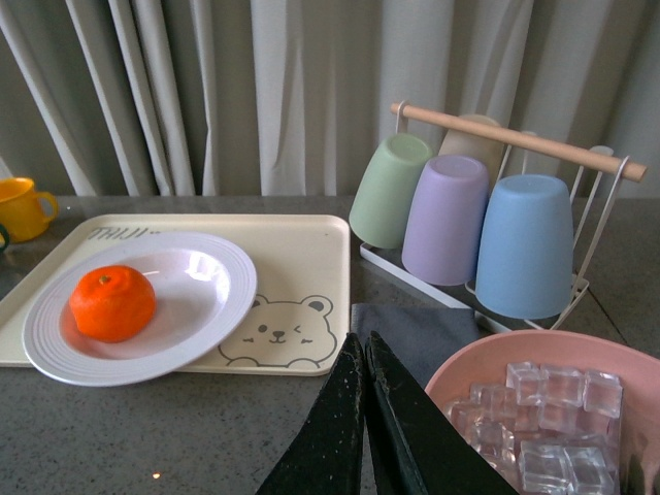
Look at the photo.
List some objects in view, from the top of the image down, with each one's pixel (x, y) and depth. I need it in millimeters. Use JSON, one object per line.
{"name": "beige cup", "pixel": [490, 153], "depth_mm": 421}
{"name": "white cup rack", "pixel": [600, 159], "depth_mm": 325}
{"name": "yellow mug", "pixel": [26, 212], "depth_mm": 549}
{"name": "green cup", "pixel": [378, 213], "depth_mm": 414}
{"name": "purple cup", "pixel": [442, 235], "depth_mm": 354}
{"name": "green cup", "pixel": [4, 237], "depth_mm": 529}
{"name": "blue cup", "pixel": [525, 260], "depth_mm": 317}
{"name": "white plate", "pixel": [205, 285], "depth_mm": 454}
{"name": "orange tangerine", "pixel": [110, 303], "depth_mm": 364}
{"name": "cream bear tray", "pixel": [297, 323], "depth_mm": 418}
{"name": "dark gray cloth", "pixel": [422, 339], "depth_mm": 374}
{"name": "pink bowl", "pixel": [486, 359], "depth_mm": 273}
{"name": "clear ice cube", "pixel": [525, 377], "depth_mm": 269}
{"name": "clear ice cube", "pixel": [603, 392], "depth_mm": 258}
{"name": "clear ice cube", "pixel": [497, 401], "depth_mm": 268}
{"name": "clear ice cube", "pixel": [463, 414], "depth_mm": 261}
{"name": "clear ice cube", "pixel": [560, 417], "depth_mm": 266}
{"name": "clear ice cube", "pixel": [487, 436], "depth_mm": 251}
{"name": "clear ice cube", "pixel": [541, 466], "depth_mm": 235}
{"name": "clear ice cube", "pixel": [590, 475], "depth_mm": 227}

